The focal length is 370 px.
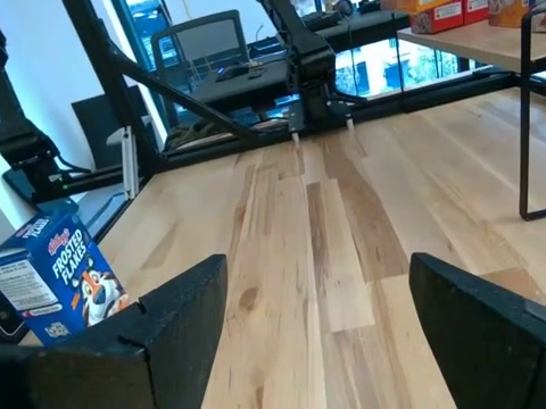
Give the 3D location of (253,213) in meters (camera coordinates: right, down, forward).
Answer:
(-0.027, 0.012, 0.506)

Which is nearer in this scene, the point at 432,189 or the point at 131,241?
the point at 432,189

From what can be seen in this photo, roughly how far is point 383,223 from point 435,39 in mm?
255

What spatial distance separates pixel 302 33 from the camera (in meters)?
0.668

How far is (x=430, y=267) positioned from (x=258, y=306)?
26.6cm

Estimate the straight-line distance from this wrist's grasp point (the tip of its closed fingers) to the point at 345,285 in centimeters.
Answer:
23.5

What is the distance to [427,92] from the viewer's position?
704 mm

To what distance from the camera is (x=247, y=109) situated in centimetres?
109.4

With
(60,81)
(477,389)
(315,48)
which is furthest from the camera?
(60,81)

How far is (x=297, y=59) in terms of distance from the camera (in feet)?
2.146

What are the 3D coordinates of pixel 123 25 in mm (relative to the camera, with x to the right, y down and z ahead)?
(-1340, -1608, 3346)

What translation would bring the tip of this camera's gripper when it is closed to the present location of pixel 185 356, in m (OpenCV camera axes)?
(-0.033, 0.012, -0.033)

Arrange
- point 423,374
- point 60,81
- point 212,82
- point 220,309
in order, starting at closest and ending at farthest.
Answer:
1. point 220,309
2. point 423,374
3. point 212,82
4. point 60,81

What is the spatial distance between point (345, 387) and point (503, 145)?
15.85 inches

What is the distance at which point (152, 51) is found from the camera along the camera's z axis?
1721 millimetres

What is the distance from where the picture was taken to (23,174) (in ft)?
2.633

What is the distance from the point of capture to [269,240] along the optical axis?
43.6 centimetres

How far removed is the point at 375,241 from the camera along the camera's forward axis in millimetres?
376

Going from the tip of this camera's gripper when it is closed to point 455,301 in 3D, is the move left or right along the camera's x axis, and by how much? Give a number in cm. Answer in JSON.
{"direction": "right", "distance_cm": 2.5}

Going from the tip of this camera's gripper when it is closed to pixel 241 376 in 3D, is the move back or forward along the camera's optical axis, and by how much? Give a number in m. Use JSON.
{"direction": "forward", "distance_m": 0.169}

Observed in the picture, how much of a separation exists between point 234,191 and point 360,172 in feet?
0.649

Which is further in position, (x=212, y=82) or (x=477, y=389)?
(x=212, y=82)

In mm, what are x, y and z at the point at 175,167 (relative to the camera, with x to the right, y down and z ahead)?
(-203, -77, 781)

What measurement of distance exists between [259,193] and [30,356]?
51.9cm

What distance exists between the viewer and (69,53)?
3336mm

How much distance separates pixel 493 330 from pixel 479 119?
1.987 ft
